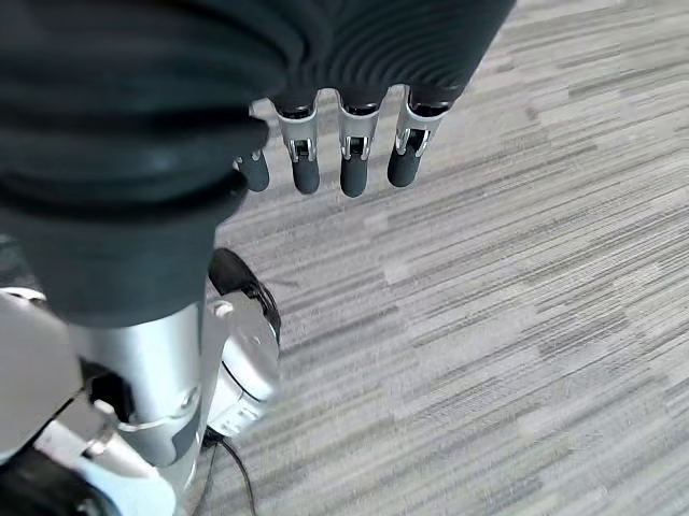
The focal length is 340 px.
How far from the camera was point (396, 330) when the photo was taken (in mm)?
600

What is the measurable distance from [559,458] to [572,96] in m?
0.70

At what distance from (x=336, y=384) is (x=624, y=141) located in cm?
74.9

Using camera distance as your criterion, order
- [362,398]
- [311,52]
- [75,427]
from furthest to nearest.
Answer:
[362,398] → [75,427] → [311,52]

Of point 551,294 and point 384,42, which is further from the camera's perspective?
point 551,294

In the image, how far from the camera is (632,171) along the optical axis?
68.0 cm

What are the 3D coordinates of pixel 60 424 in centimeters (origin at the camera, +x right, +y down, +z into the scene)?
(-14.8, 8.4, 18.8)

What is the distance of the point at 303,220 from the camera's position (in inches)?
23.81

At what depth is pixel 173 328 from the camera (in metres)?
0.12

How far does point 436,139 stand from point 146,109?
0.68 metres

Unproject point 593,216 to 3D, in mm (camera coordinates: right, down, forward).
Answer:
(512, -109, 661)

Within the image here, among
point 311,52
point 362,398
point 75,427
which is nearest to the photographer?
point 311,52

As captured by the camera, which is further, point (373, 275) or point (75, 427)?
point (373, 275)

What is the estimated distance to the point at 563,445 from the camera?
1.988 ft

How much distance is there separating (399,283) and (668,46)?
0.81 meters

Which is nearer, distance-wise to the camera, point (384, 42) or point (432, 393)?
point (384, 42)

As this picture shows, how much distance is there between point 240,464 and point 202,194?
594 millimetres

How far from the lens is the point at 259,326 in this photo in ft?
1.21

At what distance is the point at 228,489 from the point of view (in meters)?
0.54

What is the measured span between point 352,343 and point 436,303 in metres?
0.17

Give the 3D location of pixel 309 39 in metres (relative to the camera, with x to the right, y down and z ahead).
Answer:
(-0.003, -0.039, 0.057)

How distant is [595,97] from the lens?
2.276 feet

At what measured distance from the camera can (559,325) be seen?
2.065 ft
